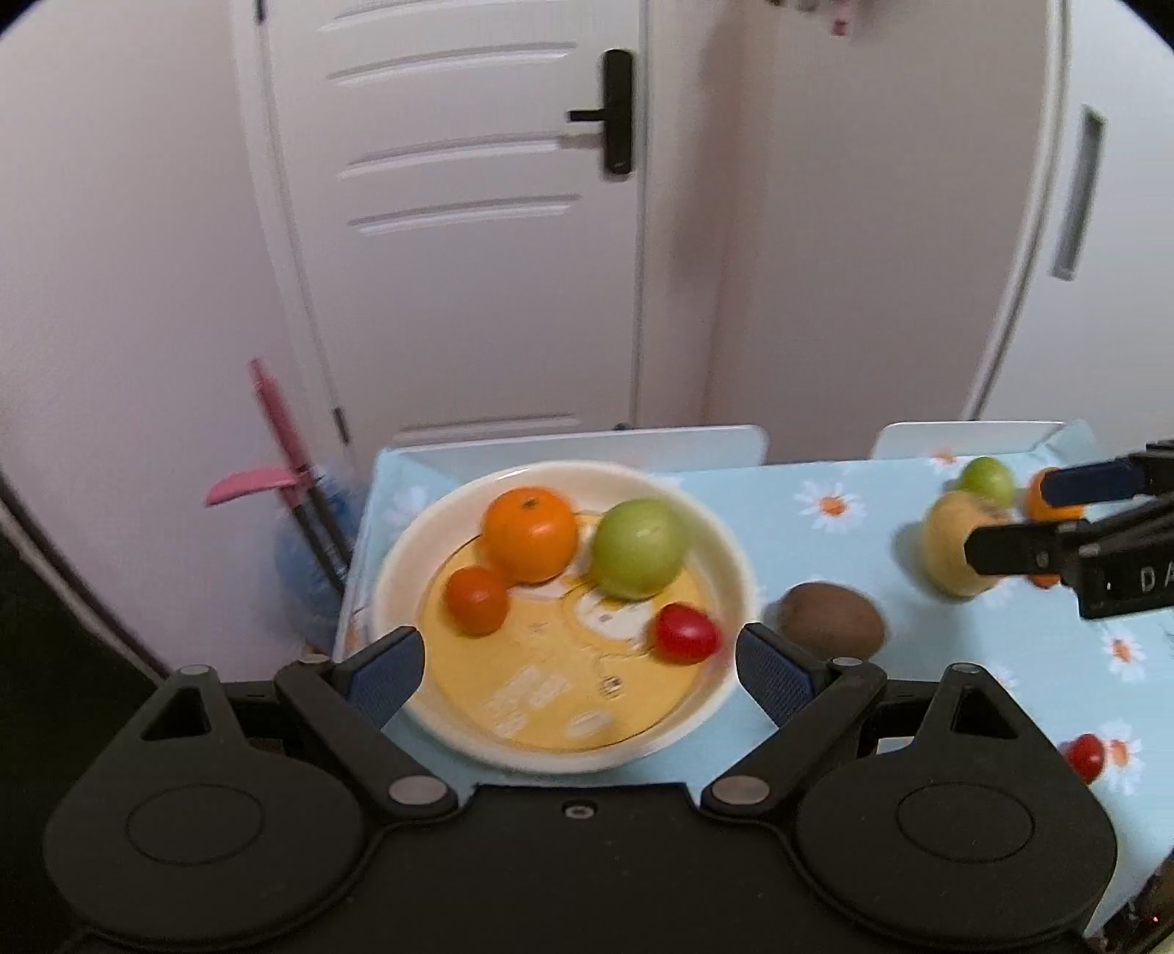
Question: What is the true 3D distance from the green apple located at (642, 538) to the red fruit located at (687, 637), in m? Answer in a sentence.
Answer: I get 0.055 m.

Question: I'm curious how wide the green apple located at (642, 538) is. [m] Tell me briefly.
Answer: Close to 0.049 m.

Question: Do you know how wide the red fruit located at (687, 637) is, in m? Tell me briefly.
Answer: Approximately 0.033 m.

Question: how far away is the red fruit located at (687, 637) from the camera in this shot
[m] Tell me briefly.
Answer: Looks like 0.262 m.

